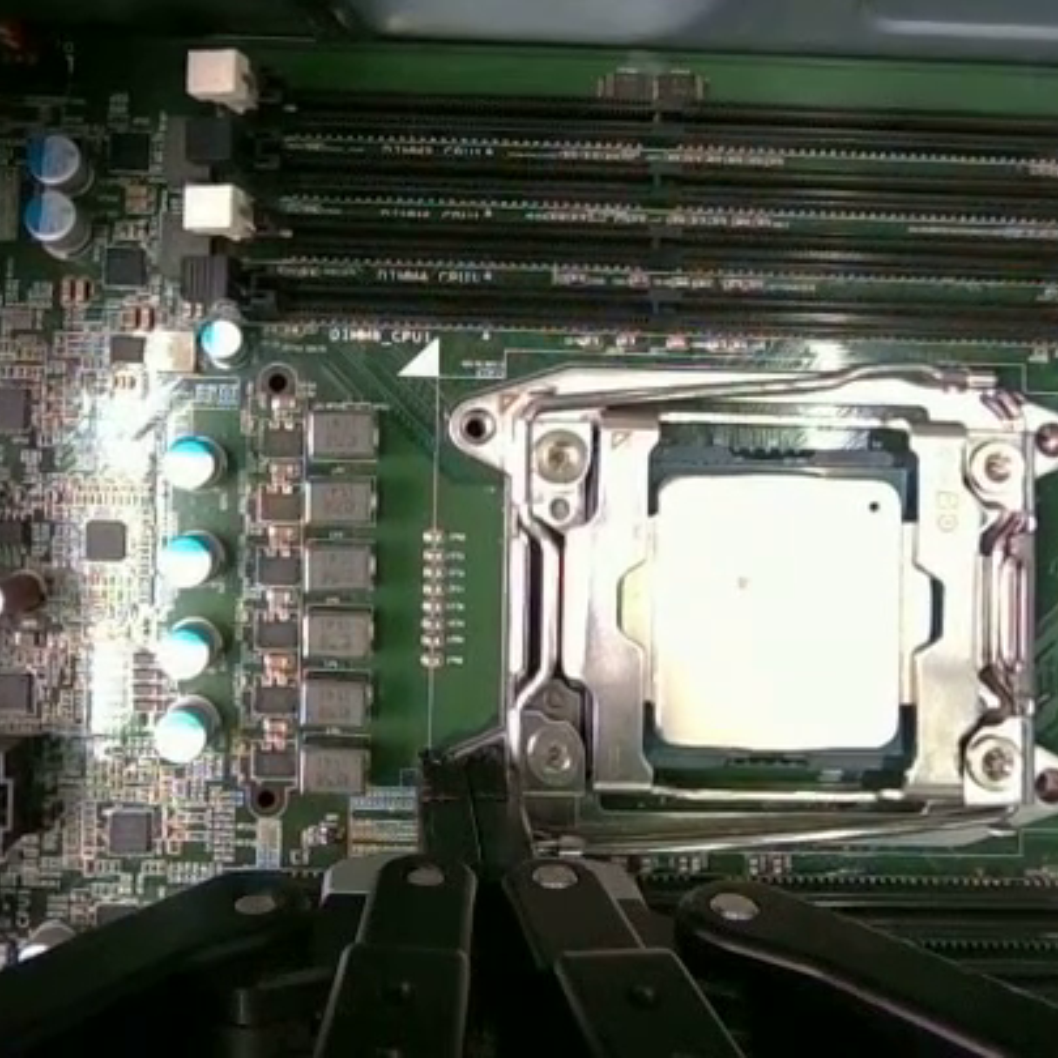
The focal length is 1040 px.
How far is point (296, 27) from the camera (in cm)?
17.1
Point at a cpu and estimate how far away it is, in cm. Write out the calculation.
Location: (774, 607)
Endpoints: (762, 474), (762, 748)
Span in pixels = 748 - 474 = 274 px
Real span ≈ 4.3 cm
Depth = focal length × real span / span in pixels = 1040 × 4.3 / 274 = 16.3 cm
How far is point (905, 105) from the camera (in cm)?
17.1
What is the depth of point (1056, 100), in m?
0.17
